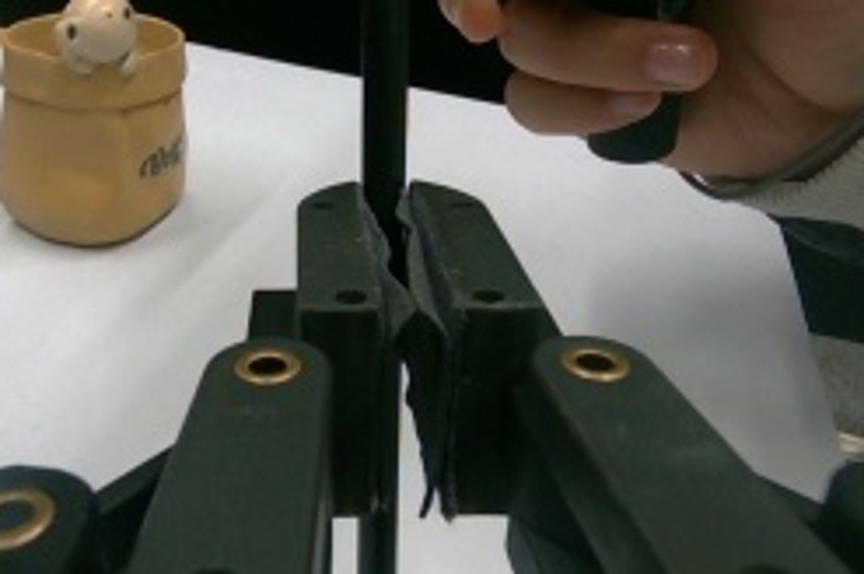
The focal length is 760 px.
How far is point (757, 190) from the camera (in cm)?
23.3
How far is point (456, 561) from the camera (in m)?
0.204
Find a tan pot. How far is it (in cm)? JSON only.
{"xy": [92, 162], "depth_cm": 29.8}
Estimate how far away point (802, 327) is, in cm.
32.1
